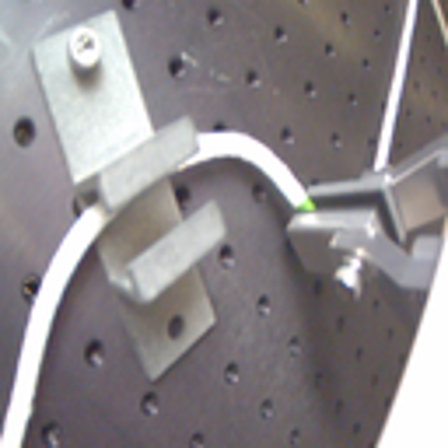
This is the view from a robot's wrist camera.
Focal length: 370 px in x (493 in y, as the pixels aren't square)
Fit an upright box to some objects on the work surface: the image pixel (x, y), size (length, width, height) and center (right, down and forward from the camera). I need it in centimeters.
1. metal bracket: [113, 155], [8.5, 2.8, 2.8], [-2.3, -0.6, 10.1] cm

